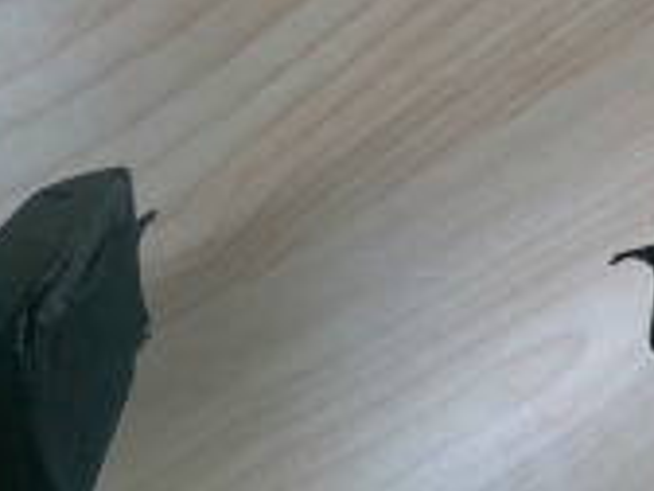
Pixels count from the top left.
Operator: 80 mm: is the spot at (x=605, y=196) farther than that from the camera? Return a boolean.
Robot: True
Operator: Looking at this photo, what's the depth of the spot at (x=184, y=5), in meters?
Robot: Approximately 0.171 m.
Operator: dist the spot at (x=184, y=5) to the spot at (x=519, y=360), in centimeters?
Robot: I'd say 10.0 cm.
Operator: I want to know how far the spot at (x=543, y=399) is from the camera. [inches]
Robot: About 6.9 in from the camera.
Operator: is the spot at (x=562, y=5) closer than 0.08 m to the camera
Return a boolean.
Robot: False
